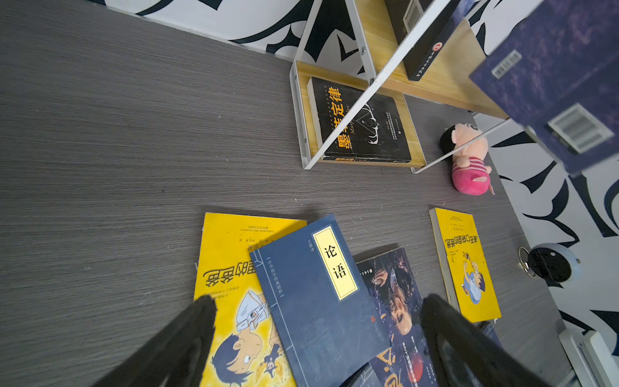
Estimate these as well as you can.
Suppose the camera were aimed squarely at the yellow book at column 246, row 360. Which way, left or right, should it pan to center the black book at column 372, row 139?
Right.
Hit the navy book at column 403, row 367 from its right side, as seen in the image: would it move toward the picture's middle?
Yes.
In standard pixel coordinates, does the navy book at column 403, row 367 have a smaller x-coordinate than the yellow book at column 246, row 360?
No.
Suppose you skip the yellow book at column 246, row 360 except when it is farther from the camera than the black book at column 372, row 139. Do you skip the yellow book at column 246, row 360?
Yes.
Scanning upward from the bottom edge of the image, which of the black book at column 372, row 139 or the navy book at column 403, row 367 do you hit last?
The black book.
